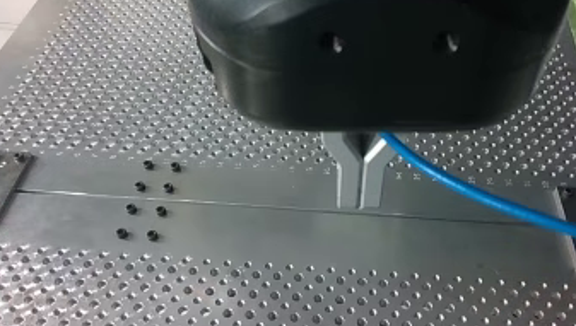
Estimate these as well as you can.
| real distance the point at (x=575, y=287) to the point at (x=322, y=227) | 24.6 cm |
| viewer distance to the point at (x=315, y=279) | 48.7 cm |
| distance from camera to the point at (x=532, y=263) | 49.1 cm |
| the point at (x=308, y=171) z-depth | 57.6 cm |
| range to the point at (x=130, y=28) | 76.0 cm |
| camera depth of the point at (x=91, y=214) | 54.6 cm |
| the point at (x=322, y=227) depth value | 52.5 cm |
